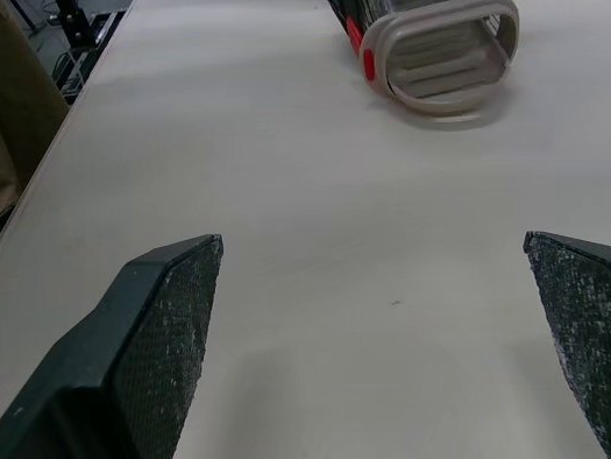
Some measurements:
Compare the depth of the point at x=374, y=83 and the point at x=547, y=241. Which is farther? Answer in a sentence.
Answer:
Comparing how far the point at x=374, y=83 and the point at x=547, y=241 are from the camera, the farther is the point at x=374, y=83.
How far from the point at x=374, y=83 is the point at x=270, y=452? Answer in a sentence.
Answer:
The distance separating the point at x=270, y=452 and the point at x=374, y=83 is roughly 207 mm.
What's the distance from my viewpoint to the point at x=130, y=337? Answer in a sentence.
Answer:
The distance from the camera to the point at x=130, y=337 comes out to 63 mm.
